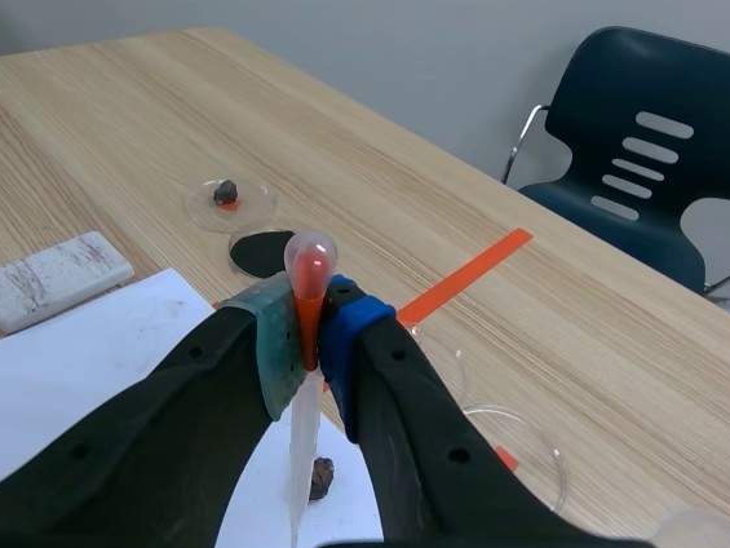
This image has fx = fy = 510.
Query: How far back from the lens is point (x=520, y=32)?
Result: around 1078 millimeters
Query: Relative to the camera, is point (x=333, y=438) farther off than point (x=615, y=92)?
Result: no
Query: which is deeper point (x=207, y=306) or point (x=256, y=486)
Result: point (x=207, y=306)
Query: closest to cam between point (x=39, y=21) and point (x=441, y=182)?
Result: point (x=441, y=182)
